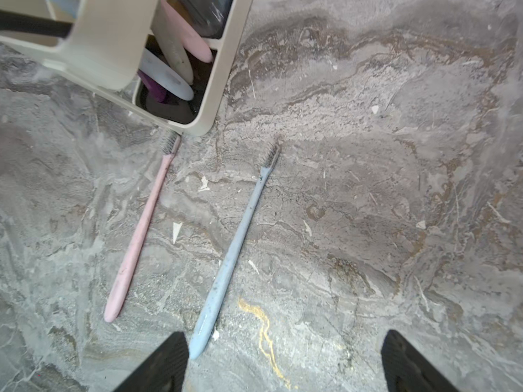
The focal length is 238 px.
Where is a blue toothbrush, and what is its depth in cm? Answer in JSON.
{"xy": [232, 254], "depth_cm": 20.2}
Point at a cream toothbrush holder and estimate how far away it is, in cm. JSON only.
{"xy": [107, 47], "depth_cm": 13.0}
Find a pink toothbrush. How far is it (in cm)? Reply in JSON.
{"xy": [140, 235], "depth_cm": 23.2}
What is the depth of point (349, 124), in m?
0.19
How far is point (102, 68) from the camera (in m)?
0.14
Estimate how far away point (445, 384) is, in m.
0.07
